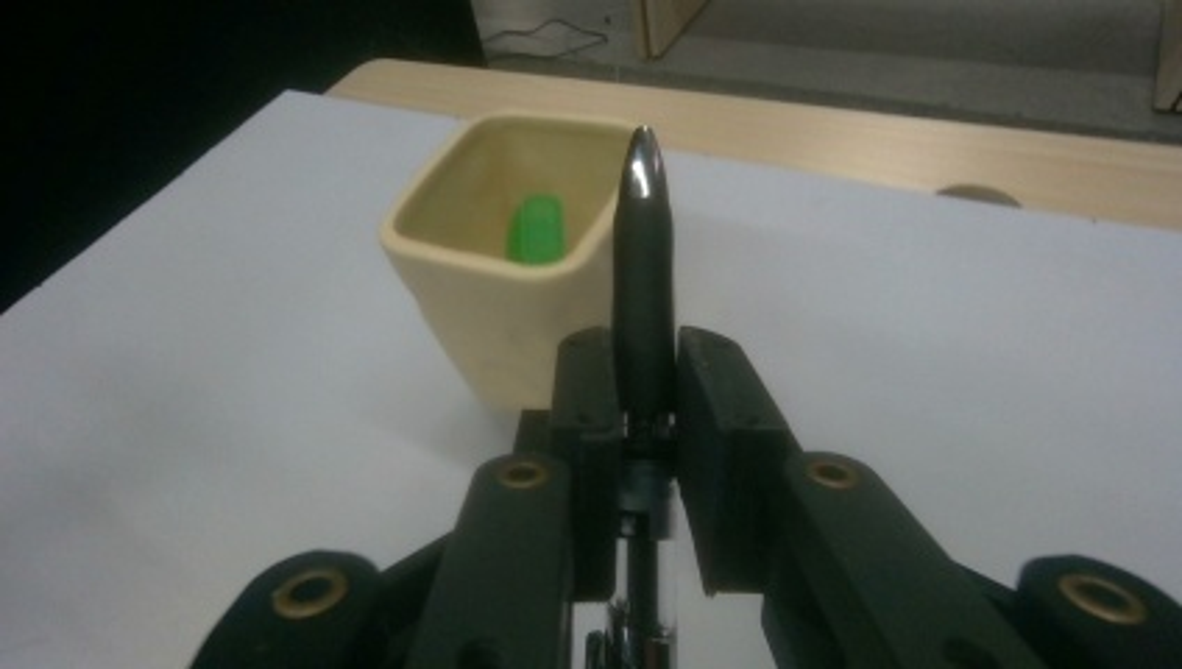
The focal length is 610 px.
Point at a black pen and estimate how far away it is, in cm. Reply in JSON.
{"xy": [642, 263], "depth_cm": 9.2}
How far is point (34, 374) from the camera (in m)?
0.362
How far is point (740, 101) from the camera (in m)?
0.449
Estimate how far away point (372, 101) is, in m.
0.541
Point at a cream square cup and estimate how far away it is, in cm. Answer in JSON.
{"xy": [489, 280], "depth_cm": 18.9}
